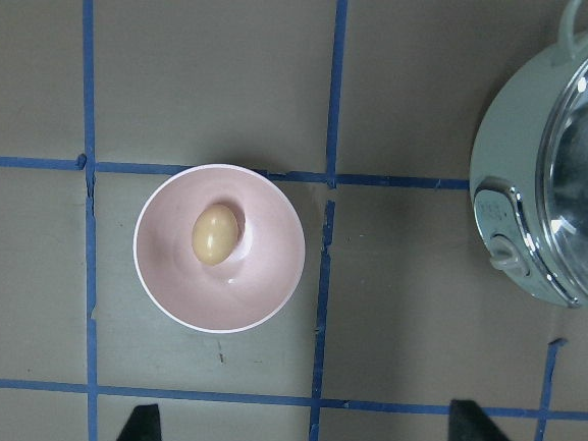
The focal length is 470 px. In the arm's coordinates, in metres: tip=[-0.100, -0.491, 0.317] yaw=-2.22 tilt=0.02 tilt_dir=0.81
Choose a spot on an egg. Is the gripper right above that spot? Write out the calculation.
Egg: at (214, 234)
Spot straight below the gripper: (287, 278)
Error right in the image ≈ -0.066 m
Error up in the image ≈ 0.039 m
Image right, in the arm's axes = (cos(yaw), sin(yaw)) = (cos(-2.22), sin(-2.22)) = (-0.605, -0.797)
Image up, in the arm's axes = (-sin(yaw), cos(yaw)) = (0.797, -0.605)
Move = error right × image right + error up × image up = -0.066 × (-0.605, -0.797) + 0.039 × (0.797, -0.605) = (0.071, 0.029) m
Target = tip + move = (-0.100, -0.491) + (0.071, 0.029) = (-0.029, -0.462) m
Length of the move = √(0.071² + 0.029²) = 0.077 m
Lined up (within 0.02 m)? 0.077 ≥ 0.02, so no
